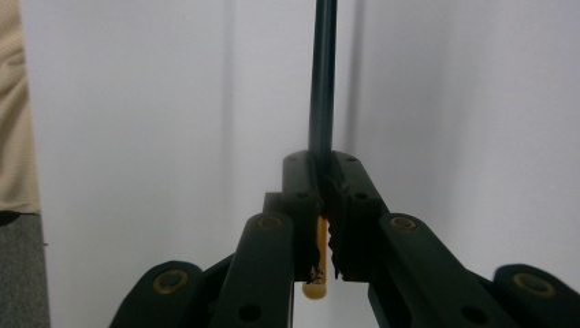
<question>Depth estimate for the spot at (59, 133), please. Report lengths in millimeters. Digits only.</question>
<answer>198</answer>
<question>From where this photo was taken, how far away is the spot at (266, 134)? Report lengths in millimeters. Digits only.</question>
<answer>207</answer>
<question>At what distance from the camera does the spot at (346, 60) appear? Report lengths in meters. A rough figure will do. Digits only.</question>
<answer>0.20</answer>
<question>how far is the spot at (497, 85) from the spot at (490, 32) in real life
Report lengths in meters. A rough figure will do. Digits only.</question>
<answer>0.04</answer>
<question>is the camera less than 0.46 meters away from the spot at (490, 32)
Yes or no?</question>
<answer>yes</answer>
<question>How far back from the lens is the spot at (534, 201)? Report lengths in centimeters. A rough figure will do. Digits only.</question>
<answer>23</answer>
